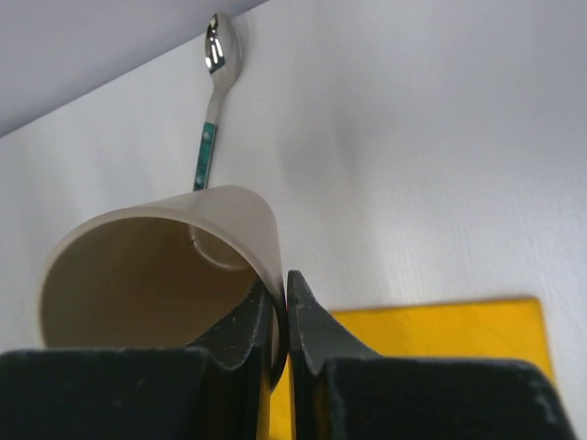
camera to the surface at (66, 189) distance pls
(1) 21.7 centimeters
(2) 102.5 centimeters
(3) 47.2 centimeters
3
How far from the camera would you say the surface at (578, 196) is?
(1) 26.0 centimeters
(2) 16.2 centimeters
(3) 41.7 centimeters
1
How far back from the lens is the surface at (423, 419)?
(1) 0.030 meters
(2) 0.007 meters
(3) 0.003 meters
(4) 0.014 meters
1
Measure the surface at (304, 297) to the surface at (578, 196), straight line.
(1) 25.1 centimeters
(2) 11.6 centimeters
1
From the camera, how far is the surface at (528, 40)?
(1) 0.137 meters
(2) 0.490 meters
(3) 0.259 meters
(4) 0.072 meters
3
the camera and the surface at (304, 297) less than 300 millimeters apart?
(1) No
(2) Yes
2
